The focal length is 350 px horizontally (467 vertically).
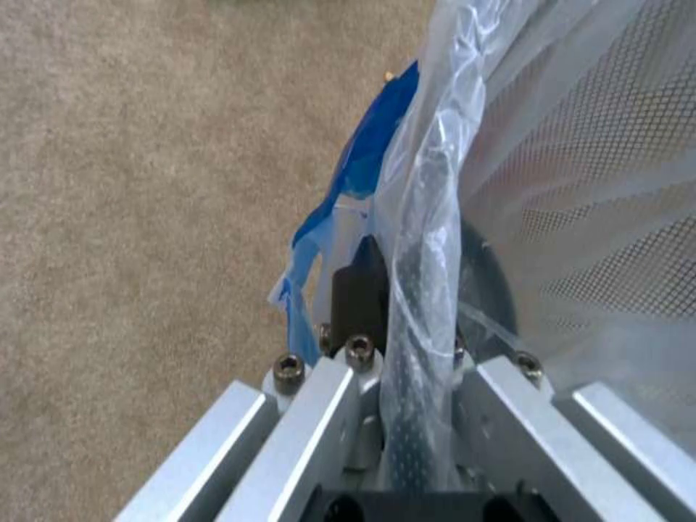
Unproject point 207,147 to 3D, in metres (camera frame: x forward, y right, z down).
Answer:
(0.431, -0.169, -0.106)

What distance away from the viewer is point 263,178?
17.47 inches

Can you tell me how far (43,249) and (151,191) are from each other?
0.356 feet

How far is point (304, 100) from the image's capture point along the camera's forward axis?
1.602ft

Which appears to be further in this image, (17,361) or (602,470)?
(17,361)

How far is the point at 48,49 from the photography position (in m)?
0.40

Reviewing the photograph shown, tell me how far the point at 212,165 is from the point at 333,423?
39.9cm

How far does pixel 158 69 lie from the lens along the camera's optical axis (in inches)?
17.10

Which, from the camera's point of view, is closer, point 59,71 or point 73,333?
point 73,333

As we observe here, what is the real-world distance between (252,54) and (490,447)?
494 mm

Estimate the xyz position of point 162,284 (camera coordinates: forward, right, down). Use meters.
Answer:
(0.379, -0.197, 0.017)

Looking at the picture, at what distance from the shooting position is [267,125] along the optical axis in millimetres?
463

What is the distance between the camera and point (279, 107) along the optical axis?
47.4cm

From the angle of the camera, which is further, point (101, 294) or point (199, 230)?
point (199, 230)

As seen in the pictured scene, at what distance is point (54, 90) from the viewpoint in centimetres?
39.1

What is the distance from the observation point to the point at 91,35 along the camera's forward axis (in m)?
0.42

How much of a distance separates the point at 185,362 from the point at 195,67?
0.916 ft
